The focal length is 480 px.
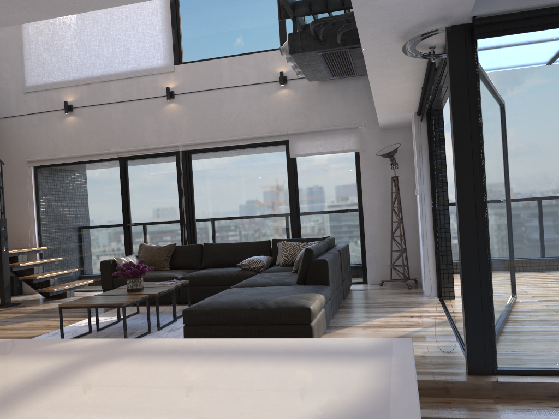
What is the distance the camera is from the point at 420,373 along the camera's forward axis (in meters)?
2.92

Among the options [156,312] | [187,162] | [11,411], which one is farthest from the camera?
[187,162]

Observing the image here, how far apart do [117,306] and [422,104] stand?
3398 millimetres

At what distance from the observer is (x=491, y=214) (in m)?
2.83

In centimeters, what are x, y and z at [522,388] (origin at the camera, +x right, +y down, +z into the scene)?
(135, 95, 268)

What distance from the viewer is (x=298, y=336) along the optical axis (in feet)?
11.3

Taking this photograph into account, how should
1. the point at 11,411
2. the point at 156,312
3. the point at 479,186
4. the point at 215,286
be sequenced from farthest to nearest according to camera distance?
the point at 215,286, the point at 156,312, the point at 479,186, the point at 11,411

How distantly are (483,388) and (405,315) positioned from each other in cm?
177

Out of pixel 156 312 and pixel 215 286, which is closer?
pixel 156 312

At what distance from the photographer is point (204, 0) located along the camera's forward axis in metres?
7.05

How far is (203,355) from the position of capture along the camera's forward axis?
42.8 inches

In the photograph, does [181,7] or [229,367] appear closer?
[229,367]

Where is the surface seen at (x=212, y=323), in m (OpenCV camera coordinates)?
(-0.50, 0.79, 3.60)

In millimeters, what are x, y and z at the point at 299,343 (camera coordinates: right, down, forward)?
(48, 297, 1137)

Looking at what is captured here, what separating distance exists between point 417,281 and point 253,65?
372 centimetres

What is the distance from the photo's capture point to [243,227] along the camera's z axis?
6991mm

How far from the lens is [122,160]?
7394mm

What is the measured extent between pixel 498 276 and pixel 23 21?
3.13 meters

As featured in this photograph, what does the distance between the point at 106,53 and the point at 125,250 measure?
3.02 meters

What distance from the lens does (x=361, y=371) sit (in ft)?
3.00

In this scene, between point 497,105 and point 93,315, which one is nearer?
point 497,105

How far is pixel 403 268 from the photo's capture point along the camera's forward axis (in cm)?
604

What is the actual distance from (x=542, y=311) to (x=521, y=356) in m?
0.29
